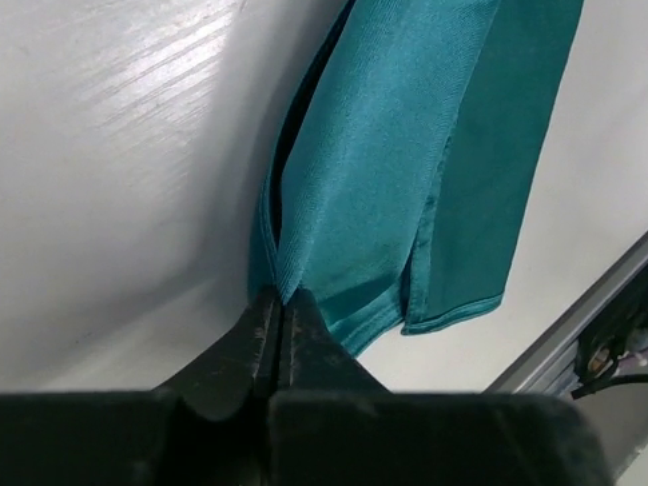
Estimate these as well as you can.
<question>Tell me the distance from the viewpoint to the napkin at (436,138). Tell me briefly.</question>
<answer>16.9 cm from the camera.</answer>
<question>Find the distance between the point at (402,207) and the camera. Tell me briefly.</question>
<answer>The camera is 17.4 cm from the point at (402,207).</answer>
<question>What's the camera's distance to the point at (139,466)? Tell me briefly.</question>
<answer>That's 3.2 cm.</answer>
<question>Can you tell me which is farther away, the point at (460,179) or the point at (44,431)? Tell me briefly.</question>
<answer>The point at (460,179), it's more distant.</answer>
<question>If I'm looking through this camera, how far away is the point at (548,325)? Tell me briefly.</question>
<answer>Around 34.7 cm.</answer>
<question>the point at (75,11) or the point at (116,231) nearer to camera
Tell me briefly.</question>
<answer>Should be the point at (75,11).</answer>
<question>How far does the point at (116,231) sit from the point at (402,207)? Tell me briefly.</question>
<answer>Looks like 9.0 cm.</answer>
